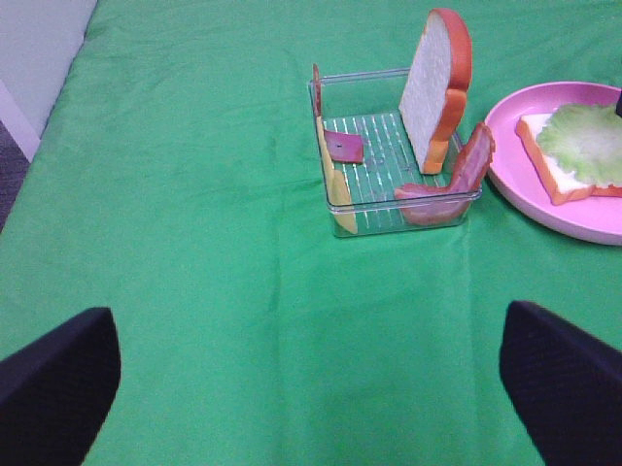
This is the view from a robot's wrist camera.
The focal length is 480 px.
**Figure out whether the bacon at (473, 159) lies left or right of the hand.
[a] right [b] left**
a

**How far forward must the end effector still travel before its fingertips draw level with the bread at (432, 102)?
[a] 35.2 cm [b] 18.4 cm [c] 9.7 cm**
a

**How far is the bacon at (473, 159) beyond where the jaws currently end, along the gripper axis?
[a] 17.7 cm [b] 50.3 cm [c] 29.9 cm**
c

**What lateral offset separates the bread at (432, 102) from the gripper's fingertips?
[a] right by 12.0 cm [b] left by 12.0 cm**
a

